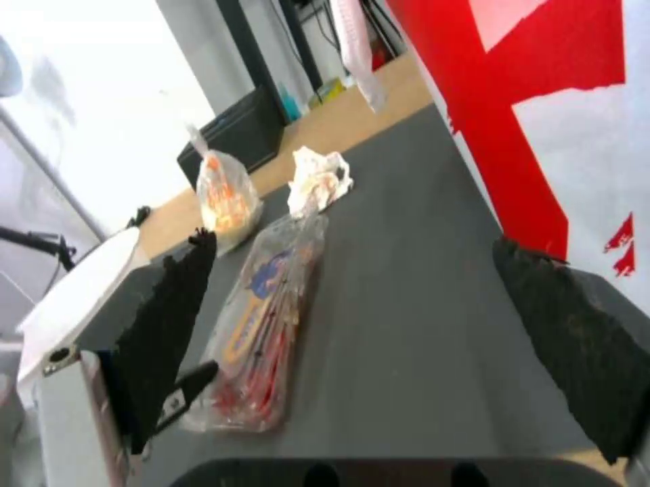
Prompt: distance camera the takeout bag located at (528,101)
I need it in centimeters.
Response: 14.1 centimeters

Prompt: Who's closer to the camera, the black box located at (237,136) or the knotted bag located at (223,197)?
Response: the knotted bag

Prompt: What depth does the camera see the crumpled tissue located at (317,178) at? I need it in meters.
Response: 0.459 meters

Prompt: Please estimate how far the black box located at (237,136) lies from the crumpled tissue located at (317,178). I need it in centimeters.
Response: 30.5 centimeters

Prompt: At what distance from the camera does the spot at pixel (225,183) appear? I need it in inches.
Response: 19.8 inches

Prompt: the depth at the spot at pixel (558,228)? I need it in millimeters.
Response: 159 millimeters

